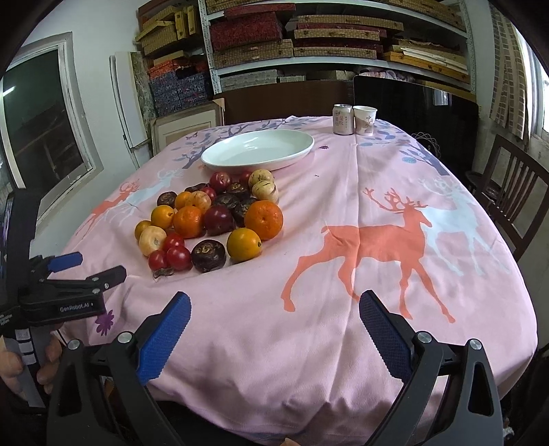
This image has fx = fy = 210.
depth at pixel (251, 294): 19.5 centimetres
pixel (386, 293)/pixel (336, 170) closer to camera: pixel (386, 293)
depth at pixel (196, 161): 52.0 centimetres
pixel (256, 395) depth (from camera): 11.6 centimetres
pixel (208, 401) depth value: 12.2 centimetres
